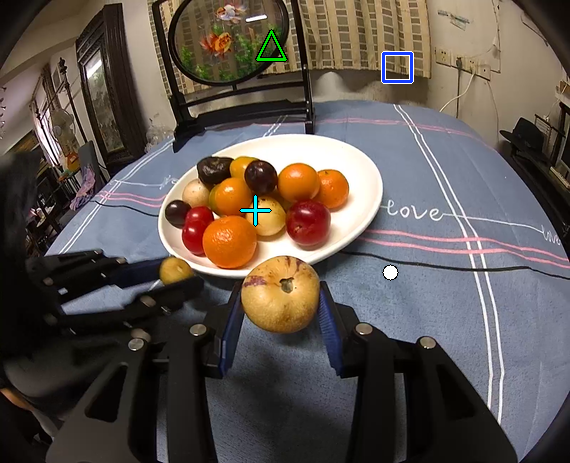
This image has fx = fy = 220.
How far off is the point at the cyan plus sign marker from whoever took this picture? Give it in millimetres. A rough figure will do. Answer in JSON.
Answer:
{"estimate_mm": 189}
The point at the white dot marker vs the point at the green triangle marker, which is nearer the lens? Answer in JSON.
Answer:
{"estimate": "point at the white dot marker"}
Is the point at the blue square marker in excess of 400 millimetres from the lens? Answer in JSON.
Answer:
{"estimate": true}
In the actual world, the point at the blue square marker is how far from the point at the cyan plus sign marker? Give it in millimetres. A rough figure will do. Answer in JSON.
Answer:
{"estimate_mm": 921}
